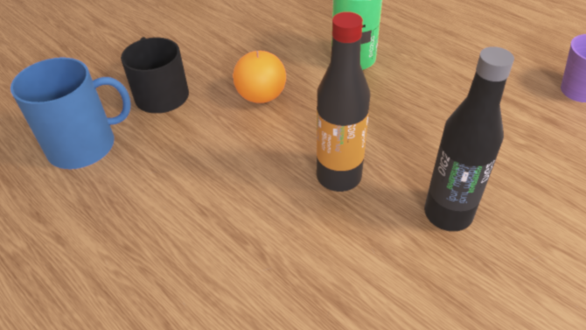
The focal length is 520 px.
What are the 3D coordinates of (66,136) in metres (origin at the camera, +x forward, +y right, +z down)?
(0.655, -0.282, -0.035)

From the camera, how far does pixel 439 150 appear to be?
1.819ft

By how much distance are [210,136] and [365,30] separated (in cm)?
27.7

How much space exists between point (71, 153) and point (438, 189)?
18.18 inches

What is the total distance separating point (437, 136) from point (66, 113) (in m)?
0.484

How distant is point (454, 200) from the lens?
56.9cm

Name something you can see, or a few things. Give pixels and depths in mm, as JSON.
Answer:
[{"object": "mug", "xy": [70, 117], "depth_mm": 639}, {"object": "bottle", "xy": [342, 108], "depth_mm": 554}]

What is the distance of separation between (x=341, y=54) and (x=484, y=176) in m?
0.199

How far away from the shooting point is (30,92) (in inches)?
26.52

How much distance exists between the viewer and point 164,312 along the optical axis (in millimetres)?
554

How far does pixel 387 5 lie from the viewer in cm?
95.4

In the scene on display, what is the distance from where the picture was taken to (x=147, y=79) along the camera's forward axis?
0.719 m

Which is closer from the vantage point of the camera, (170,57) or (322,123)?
(322,123)

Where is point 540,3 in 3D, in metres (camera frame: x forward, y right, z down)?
(0.946, 0.466, -0.302)

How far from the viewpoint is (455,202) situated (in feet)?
1.875

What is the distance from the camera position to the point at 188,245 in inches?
24.00
